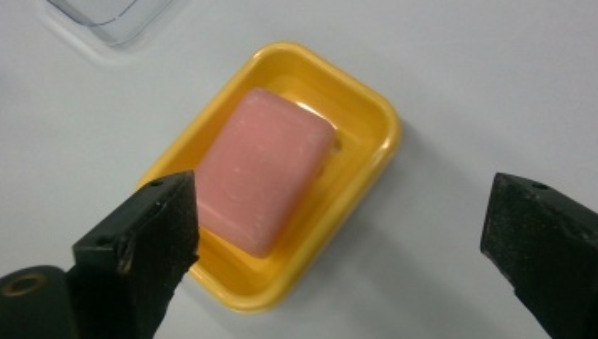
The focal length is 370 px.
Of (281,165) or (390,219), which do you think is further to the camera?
(390,219)

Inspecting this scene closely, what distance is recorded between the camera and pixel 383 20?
246 mm

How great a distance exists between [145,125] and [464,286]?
212 millimetres

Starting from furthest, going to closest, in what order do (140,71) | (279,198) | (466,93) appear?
(140,71)
(466,93)
(279,198)

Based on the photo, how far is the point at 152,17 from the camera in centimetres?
25.9

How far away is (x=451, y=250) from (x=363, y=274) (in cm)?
5.0

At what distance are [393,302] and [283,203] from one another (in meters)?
0.083

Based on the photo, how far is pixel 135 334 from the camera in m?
0.063

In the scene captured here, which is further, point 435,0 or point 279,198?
point 435,0

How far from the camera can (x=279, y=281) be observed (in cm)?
16.6

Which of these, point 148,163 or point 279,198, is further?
point 148,163

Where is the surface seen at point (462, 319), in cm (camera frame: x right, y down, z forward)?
(8.6, 7.9, 18.8)

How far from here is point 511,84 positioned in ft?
0.741

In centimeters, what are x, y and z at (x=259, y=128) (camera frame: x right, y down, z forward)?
(-2.0, -2.0, 18.3)

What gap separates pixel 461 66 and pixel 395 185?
0.091m

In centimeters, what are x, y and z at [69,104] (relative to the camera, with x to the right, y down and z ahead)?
(-15.2, -4.3, 24.3)

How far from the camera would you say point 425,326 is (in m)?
0.189

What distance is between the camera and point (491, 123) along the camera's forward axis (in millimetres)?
219

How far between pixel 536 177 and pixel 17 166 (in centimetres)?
31.7

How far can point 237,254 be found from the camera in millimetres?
193

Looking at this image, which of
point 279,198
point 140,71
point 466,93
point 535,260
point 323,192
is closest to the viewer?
point 535,260

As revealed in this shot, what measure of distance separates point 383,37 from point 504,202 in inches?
7.08

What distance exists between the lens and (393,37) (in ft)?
0.792
